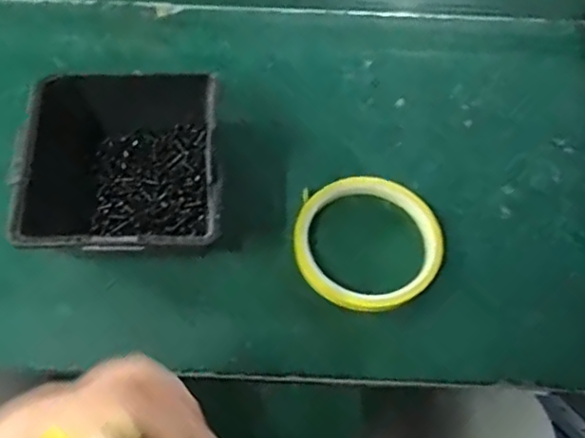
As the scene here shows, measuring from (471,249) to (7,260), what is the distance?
30.4 cm

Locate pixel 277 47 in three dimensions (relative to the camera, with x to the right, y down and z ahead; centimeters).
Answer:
(-1.1, -13.3, 47.8)

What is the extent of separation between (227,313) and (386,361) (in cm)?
10.4

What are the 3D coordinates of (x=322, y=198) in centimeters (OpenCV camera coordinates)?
(2.0, -1.4, 41.1)

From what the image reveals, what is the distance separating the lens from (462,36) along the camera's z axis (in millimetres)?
481

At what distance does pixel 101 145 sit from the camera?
416 mm

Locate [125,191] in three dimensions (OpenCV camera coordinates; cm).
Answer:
(-11.2, -1.8, 41.1)

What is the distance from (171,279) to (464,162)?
0.724 ft

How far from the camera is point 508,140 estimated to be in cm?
44.8

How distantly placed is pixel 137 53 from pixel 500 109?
27.5 centimetres

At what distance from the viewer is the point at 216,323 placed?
389 millimetres

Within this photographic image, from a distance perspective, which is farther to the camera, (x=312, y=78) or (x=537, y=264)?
(x=312, y=78)

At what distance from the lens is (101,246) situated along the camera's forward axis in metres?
0.34

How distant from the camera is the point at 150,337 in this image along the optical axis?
383 millimetres

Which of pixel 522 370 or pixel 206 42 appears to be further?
pixel 206 42

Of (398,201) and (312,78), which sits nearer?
(398,201)

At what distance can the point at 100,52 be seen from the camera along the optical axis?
1.500 feet

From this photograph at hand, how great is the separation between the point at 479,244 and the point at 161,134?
0.23 m

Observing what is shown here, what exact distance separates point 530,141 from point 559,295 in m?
0.12

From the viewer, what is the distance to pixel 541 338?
0.38 metres

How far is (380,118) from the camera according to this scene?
45.3 centimetres
